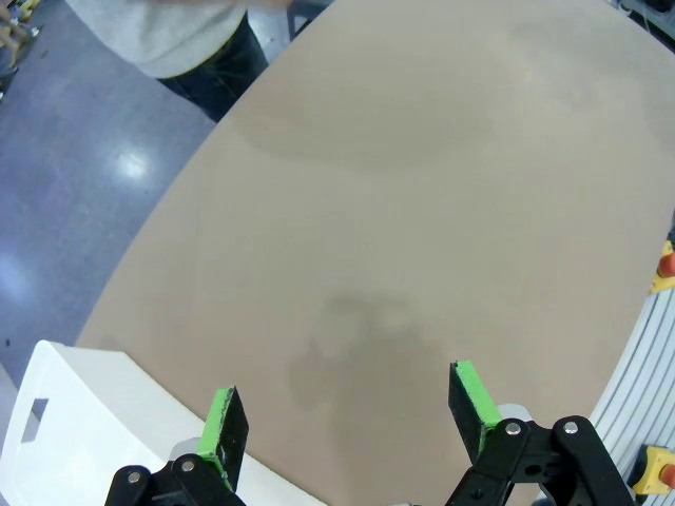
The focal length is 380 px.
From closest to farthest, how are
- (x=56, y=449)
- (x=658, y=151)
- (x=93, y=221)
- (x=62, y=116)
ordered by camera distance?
(x=56, y=449) < (x=658, y=151) < (x=93, y=221) < (x=62, y=116)

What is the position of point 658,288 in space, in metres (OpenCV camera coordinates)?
(0.495, 0.045, 0.442)

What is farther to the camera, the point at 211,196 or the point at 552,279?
the point at 211,196

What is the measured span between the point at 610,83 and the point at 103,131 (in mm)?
2098

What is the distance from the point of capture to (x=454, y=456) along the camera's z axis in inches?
14.83

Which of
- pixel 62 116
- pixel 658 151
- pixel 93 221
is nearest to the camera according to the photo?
pixel 658 151

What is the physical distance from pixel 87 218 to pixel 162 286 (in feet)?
5.04

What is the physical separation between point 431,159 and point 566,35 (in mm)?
347

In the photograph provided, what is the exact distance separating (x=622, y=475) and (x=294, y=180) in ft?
2.32

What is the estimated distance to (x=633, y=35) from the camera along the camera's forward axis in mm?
450

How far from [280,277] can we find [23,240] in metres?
2.06

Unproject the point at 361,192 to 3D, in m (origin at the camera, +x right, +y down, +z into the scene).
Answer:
(0.027, -0.078, 0.439)

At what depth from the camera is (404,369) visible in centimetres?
40.1

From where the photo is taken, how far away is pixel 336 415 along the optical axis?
1.308 ft

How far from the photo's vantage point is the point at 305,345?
0.42m

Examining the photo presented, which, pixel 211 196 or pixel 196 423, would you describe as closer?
pixel 196 423

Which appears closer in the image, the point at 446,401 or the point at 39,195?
the point at 446,401

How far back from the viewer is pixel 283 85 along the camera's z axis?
476mm

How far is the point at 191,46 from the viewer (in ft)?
1.68

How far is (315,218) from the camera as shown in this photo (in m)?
0.44

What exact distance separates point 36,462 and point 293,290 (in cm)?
41.4

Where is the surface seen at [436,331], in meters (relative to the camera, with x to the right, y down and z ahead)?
(0.107, 0.079, 0.405)

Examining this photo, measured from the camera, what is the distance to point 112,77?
5.701 feet
